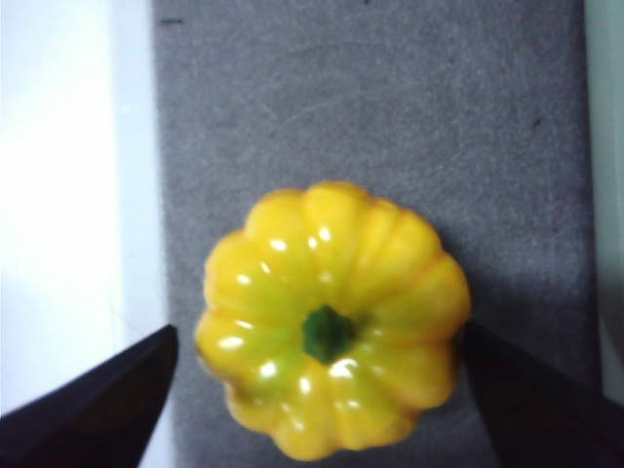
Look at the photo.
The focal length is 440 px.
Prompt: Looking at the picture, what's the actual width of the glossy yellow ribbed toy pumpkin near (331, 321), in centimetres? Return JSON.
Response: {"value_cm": 7}

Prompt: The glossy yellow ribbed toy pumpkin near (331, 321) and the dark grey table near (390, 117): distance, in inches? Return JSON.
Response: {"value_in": 4}

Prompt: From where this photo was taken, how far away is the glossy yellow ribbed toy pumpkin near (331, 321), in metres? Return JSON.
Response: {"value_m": 0.11}

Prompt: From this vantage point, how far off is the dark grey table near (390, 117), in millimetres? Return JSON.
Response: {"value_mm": 164}

